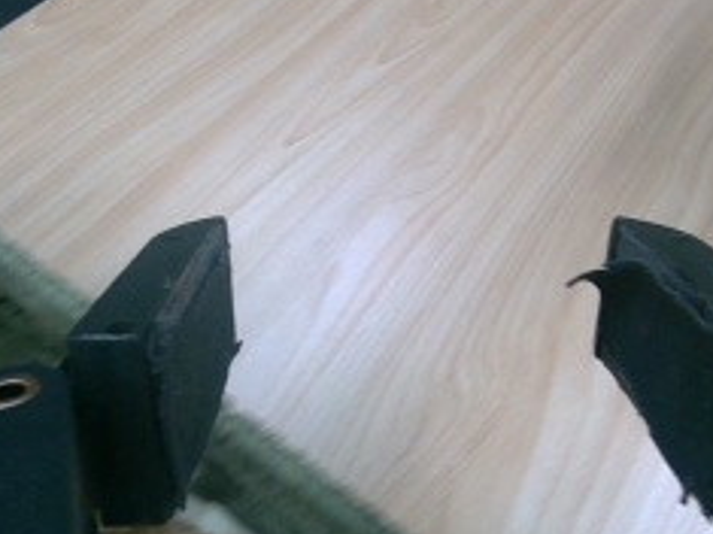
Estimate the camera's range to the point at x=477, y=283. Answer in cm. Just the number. 29.2
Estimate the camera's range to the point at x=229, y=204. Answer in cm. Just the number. 31.4
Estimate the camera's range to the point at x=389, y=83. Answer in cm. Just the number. 35.6
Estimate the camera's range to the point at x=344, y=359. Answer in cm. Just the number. 27.4
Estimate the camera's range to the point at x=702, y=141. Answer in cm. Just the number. 33.7
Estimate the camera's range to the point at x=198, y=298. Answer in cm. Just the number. 8.9
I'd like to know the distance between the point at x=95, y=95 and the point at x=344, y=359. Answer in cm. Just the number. 20.0
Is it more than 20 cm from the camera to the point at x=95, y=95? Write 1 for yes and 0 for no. 1
